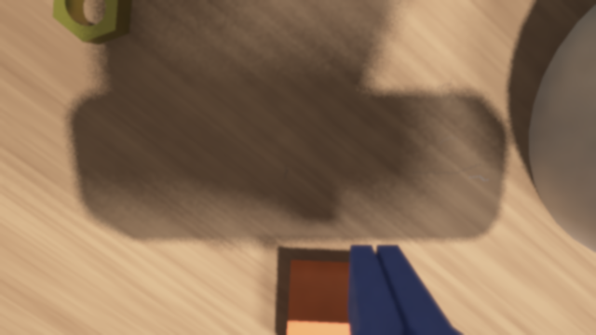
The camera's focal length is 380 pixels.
Distance of the nut at [98, 33] from the lens?
[a] 97 mm
[b] 61 mm
[c] 39 mm
a
Is pixel [8, 100] less than 150 mm out from the lens?
[a] No
[b] Yes
b
Could you estimate how far pixel [381, 124] is from the camera?
[a] 417 mm
[b] 111 mm
[c] 172 mm
[d] 268 mm
b
For this image, determine the depth of pixel [251, 52].
[a] 151 mm
[b] 75 mm
[c] 106 mm
c
Estimate, in the real 3D scene, the distance from the nut at [98, 33] to pixel [575, 210].
[a] 134 mm
[b] 274 mm
a
Checking: how far is pixel [454, 289] from pixel [542, 167]?
[a] 47 mm
[b] 176 mm
[c] 340 mm
[d] 91 mm
a
How far is pixel [540, 33] to pixel [8, 100]?
[a] 82 mm
[b] 24 mm
[c] 153 mm
[d] 44 mm
c
